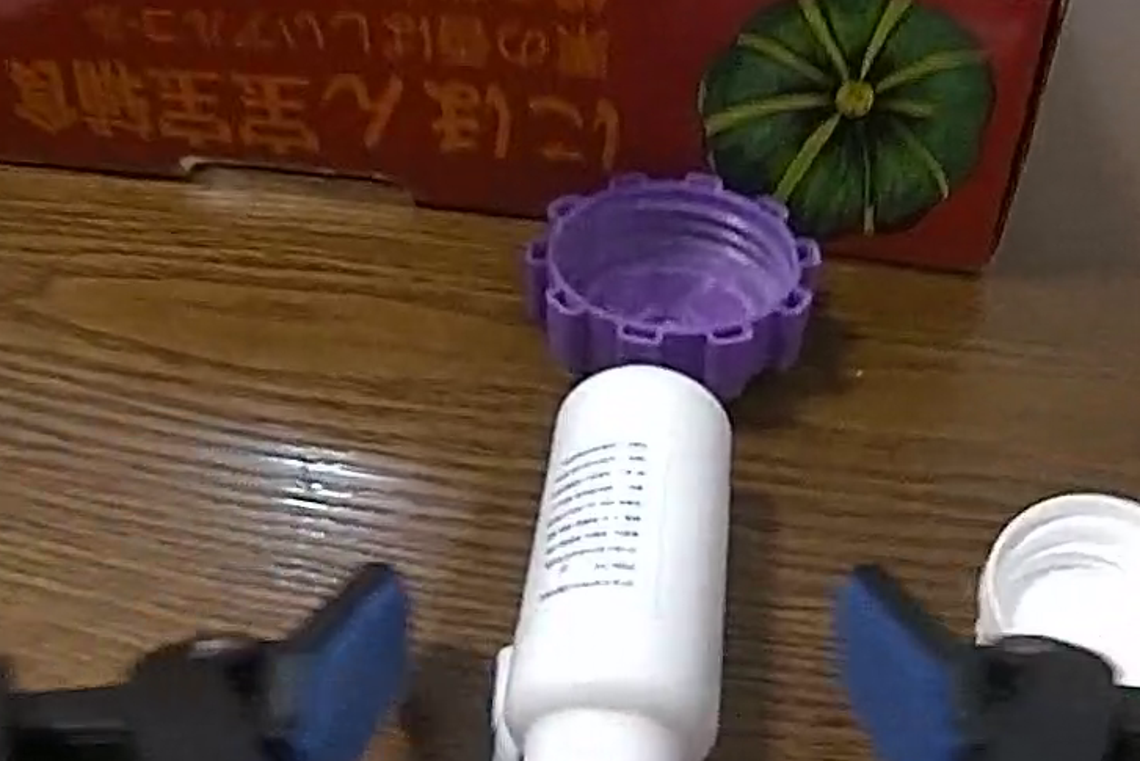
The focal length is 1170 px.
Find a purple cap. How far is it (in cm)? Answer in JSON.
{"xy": [671, 289], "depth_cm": 22.4}
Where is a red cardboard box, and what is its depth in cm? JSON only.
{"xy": [405, 109], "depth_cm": 24.6}
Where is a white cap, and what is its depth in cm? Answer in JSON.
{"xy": [1118, 595], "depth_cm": 16.3}
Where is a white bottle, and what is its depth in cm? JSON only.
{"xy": [632, 548], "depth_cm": 15.5}
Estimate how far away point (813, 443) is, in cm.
21.0
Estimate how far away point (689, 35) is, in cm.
22.4
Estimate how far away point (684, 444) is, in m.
0.171
